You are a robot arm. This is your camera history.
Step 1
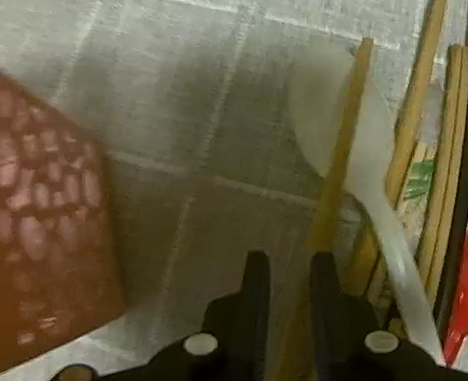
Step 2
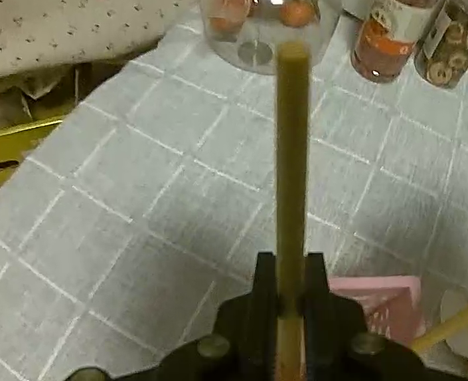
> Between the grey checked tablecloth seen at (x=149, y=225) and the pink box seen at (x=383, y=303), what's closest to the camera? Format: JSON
{"estimate": "pink box"}
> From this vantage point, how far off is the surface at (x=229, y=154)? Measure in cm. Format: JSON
{"estimate_cm": 34}
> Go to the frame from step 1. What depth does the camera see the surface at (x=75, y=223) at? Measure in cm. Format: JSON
{"estimate_cm": 12}
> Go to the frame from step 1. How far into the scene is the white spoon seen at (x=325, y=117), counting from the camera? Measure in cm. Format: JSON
{"estimate_cm": 14}
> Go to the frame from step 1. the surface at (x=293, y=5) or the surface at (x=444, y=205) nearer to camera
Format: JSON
{"estimate": "surface at (x=444, y=205)"}
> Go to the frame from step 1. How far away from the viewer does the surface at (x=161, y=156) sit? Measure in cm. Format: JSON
{"estimate_cm": 15}
